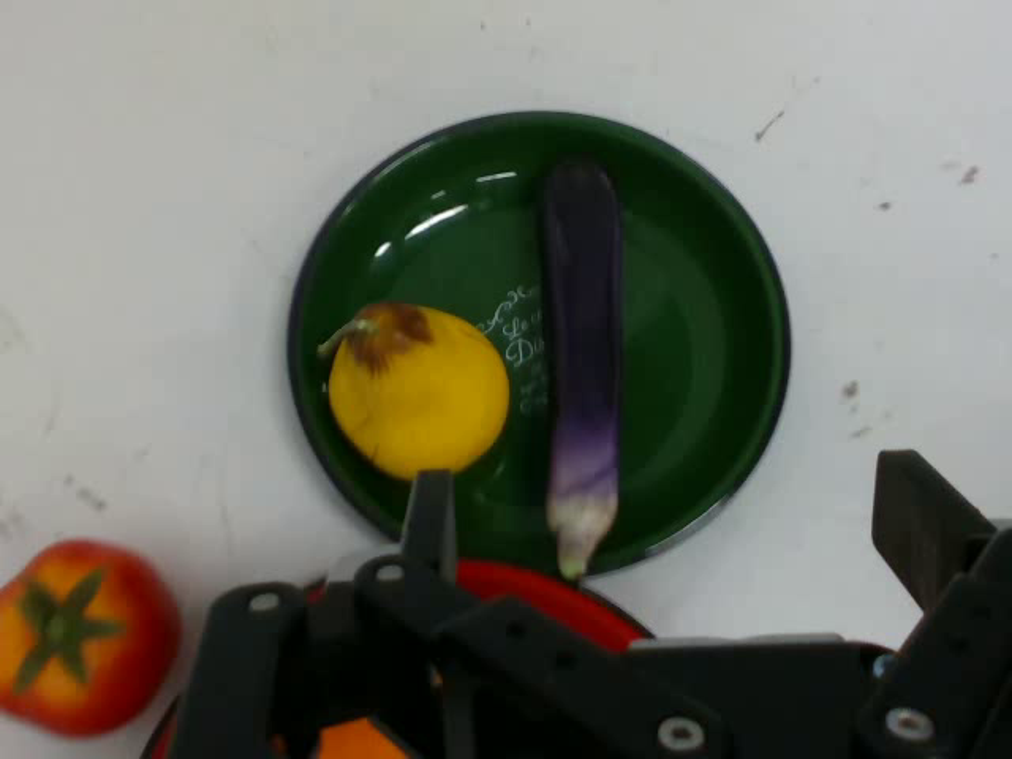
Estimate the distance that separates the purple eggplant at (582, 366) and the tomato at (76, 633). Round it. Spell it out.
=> twenty-two centimetres
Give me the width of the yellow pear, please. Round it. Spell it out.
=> seven centimetres
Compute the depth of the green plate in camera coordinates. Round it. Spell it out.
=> forty-four centimetres
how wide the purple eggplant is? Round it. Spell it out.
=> three centimetres
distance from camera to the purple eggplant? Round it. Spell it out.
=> forty-one centimetres
